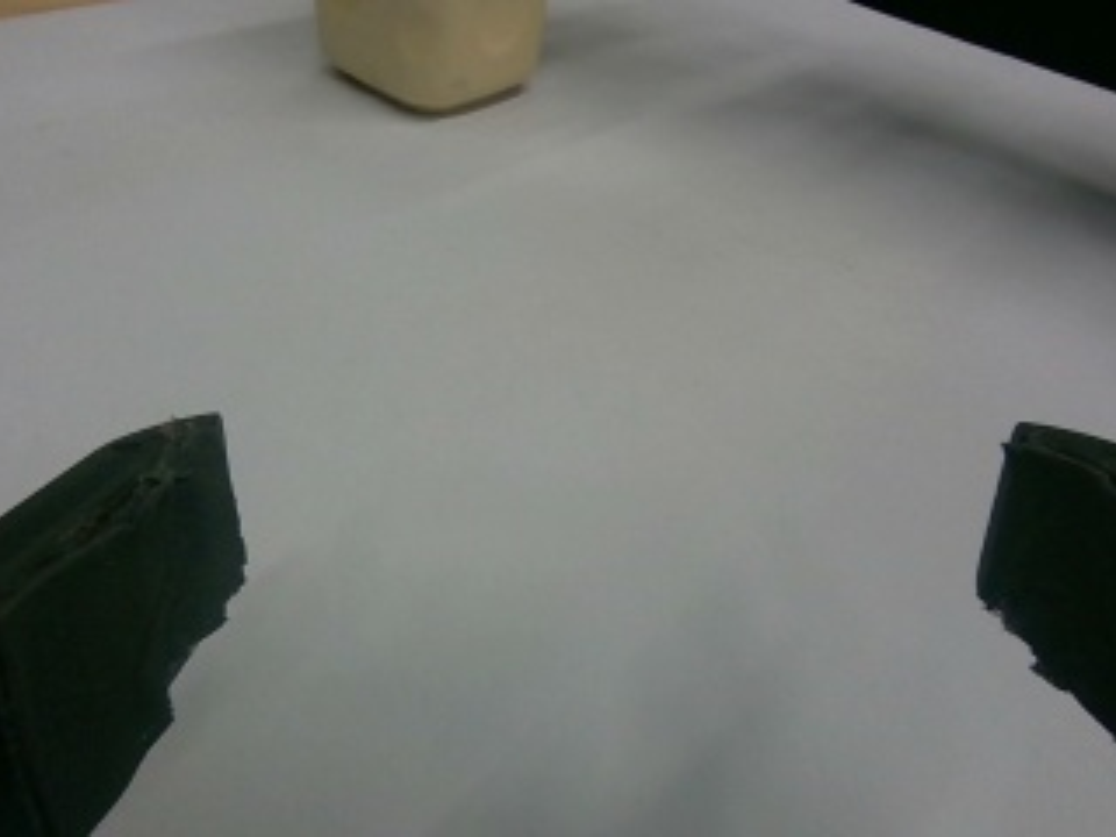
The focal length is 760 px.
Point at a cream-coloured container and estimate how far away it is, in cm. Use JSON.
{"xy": [441, 54], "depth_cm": 30.8}
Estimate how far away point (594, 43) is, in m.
0.42
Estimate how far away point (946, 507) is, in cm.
20.6
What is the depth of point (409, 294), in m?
0.24
